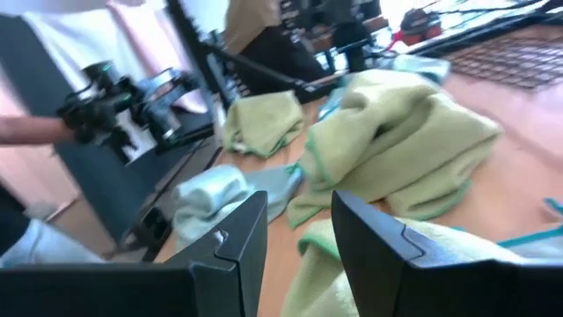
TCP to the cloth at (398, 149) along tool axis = 176 mm
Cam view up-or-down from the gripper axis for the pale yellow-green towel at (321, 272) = down
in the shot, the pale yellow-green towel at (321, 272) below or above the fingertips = below
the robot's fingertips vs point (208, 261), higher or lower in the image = higher
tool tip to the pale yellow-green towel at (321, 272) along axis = 66 mm
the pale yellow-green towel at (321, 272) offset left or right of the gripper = right by 19 mm
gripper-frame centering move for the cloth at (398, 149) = right by 107 mm and down by 38 mm
